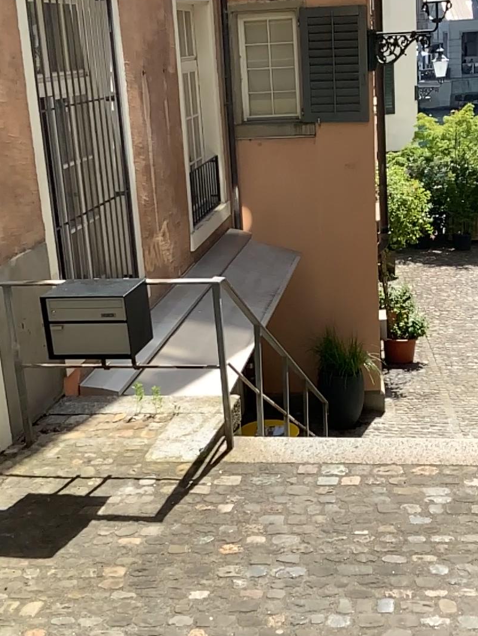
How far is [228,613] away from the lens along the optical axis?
3.45 m

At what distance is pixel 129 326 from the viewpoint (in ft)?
15.0

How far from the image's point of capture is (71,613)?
139 inches

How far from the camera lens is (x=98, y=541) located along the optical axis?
403 cm

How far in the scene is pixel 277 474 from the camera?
14.7 feet

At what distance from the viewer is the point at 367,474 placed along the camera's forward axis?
4.43 metres

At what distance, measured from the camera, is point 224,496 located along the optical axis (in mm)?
4313

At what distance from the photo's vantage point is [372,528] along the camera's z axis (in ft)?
12.9

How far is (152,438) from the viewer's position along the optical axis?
4964 mm
